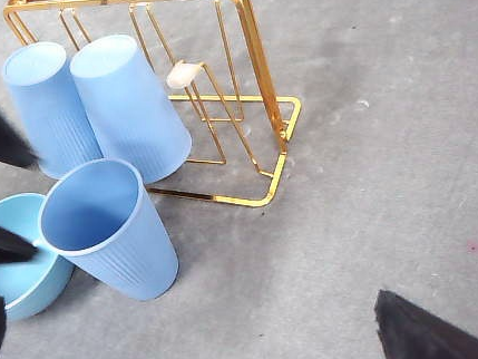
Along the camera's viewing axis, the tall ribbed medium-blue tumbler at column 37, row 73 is 41 centimetres out.
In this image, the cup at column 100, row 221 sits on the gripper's left.
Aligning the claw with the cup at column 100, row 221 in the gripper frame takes 7 centimetres to the left and 10 centimetres down.
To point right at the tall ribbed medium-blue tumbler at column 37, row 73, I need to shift 13 centimetres to the left and 1 centimetre up.
